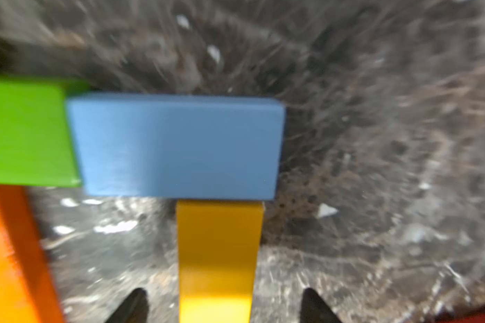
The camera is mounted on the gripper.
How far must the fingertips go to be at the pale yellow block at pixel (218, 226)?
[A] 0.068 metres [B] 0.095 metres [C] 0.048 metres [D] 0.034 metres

D

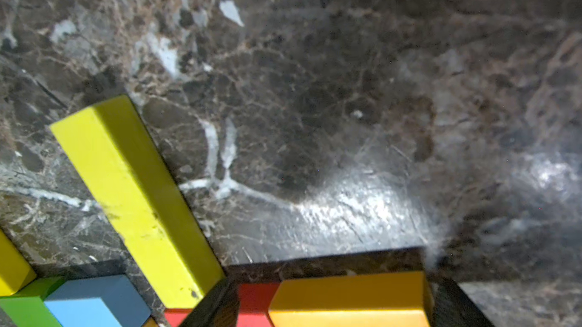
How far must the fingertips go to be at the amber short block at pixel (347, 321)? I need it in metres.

0.014 metres

